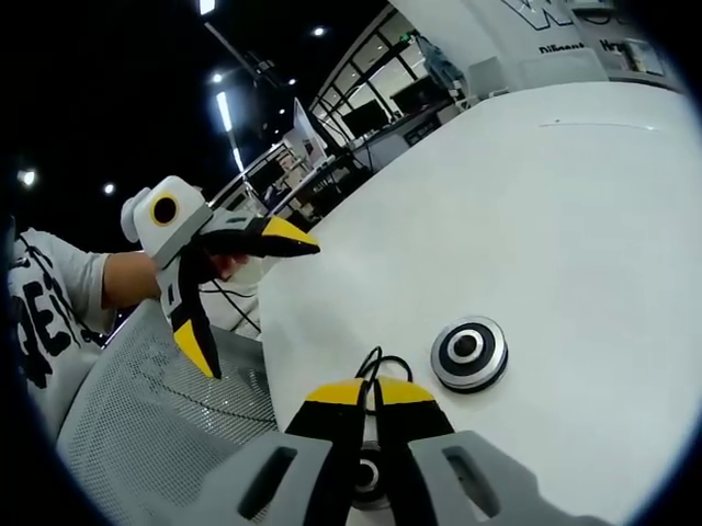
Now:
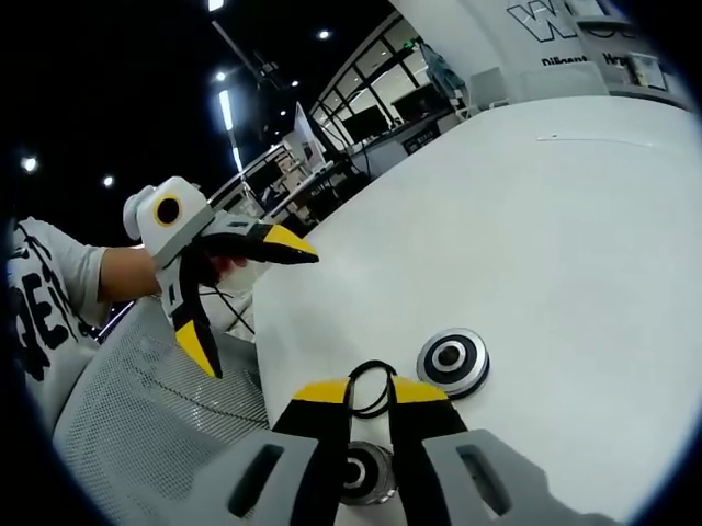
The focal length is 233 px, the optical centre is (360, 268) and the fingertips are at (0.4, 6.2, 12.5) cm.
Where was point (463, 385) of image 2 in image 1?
[482, 376]
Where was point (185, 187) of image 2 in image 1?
[182, 187]
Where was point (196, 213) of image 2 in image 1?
[194, 211]
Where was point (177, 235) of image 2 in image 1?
[174, 234]
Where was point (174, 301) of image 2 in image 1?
[173, 302]
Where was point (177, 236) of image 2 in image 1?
[174, 235]
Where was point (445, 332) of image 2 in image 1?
[461, 321]
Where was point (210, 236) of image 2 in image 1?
[208, 233]
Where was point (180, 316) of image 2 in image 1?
[178, 316]
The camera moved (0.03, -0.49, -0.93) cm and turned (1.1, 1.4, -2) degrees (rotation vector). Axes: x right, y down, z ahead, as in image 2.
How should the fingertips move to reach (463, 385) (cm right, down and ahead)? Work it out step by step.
Match in image 1: (482, 376)
Lens distortion: too large to triangulate
Depth by eye ≈ 10.2 cm
Right of the camera ≈ 5.4 cm
Down from the camera ≈ 6.1 cm
Offset = (right, down, depth) - fingertips = (5.4, 6.1, 10.2) - (0.4, 6.2, 12.5) = (5.0, -0.1, -2.3) cm
Is that point where the fingertips would close? maybe
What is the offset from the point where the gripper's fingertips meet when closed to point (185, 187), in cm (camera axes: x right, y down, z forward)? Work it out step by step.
Match in image 1: (182, 187)
Lens distortion: too large to triangulate
Depth by eye ≈ 15.8 cm
Right of the camera ≈ -15.9 cm
Down from the camera ≈ -7.4 cm
Offset = (right, down, depth) - fingertips = (-15.9, -7.4, 15.8) - (0.4, 6.2, 12.5) = (-16.3, -13.6, 3.3) cm
Is that point where the fingertips would close? no
